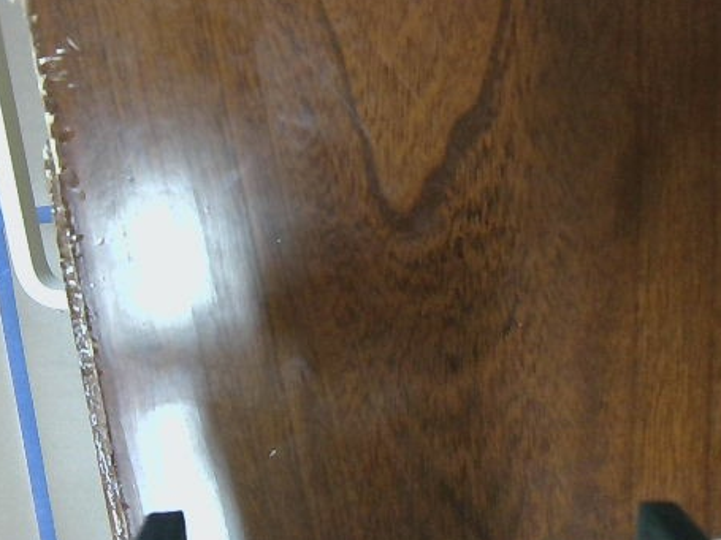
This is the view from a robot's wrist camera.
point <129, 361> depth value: 22.5 cm
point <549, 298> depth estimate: 22.5 cm
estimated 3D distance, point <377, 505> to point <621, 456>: 7.9 cm
